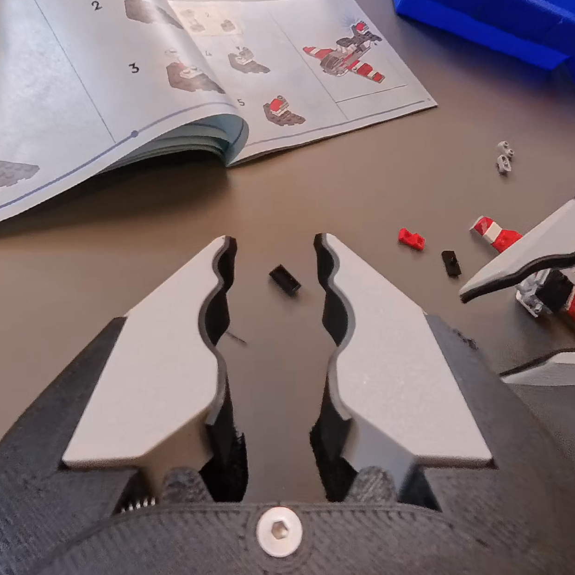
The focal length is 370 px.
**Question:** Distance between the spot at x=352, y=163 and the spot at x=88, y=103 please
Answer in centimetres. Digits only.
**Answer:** 15.4

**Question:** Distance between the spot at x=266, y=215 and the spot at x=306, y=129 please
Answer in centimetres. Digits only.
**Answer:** 7.4

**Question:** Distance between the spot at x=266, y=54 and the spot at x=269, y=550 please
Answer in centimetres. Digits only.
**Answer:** 28.2

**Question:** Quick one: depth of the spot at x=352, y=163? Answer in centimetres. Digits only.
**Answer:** 24.3

